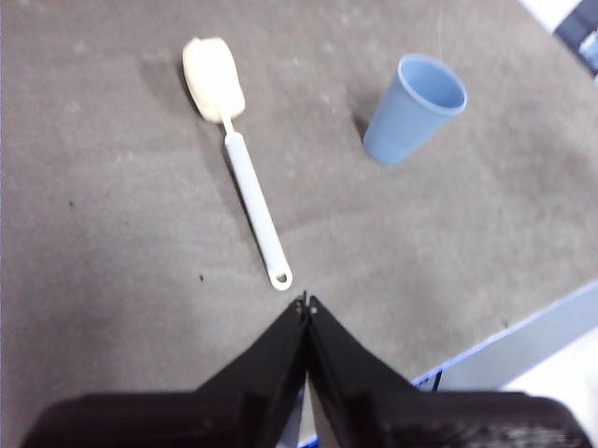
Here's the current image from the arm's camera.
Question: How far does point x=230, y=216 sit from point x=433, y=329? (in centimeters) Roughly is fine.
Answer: 23

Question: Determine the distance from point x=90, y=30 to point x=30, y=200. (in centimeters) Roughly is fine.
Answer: 23

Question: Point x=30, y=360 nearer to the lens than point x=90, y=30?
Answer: Yep.

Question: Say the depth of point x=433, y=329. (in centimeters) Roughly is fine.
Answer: 42

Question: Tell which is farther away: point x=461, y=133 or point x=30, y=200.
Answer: point x=461, y=133

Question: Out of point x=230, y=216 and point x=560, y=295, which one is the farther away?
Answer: point x=560, y=295

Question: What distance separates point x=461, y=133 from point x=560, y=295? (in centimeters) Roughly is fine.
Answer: 25

